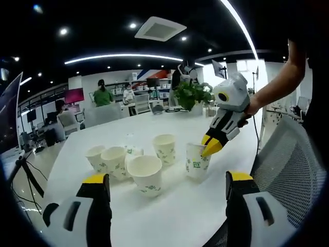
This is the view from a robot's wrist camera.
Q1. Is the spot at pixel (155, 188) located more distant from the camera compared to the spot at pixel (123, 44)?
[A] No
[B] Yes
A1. A

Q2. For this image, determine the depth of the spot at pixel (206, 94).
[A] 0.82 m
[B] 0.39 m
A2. A

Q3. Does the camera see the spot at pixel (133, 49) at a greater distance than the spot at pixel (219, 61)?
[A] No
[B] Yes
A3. A

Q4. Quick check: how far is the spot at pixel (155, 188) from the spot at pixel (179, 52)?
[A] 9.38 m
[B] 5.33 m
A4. B

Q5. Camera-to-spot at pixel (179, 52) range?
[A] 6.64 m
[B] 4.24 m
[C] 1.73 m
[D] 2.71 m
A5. B

